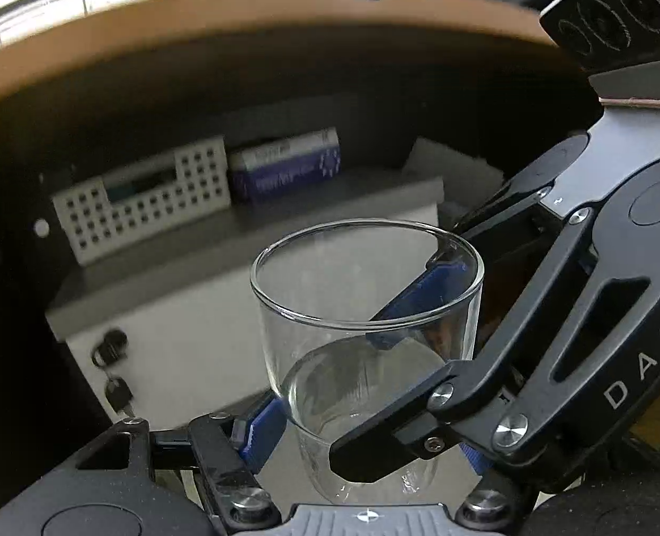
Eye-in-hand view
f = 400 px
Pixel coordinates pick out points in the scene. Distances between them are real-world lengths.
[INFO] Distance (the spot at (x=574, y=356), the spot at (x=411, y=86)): 38.7 inches.
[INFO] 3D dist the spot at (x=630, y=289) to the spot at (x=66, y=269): 31.2 inches.
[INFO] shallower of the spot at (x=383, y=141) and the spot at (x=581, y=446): The spot at (x=581, y=446).
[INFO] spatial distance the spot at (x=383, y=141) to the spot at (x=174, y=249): 27.5 inches.
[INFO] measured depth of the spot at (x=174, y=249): 13.4 inches.
